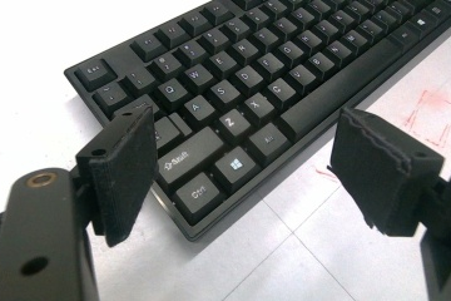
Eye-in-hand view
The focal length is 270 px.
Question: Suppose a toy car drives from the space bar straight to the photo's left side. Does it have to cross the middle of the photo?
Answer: Yes.

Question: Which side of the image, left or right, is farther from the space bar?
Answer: Left.

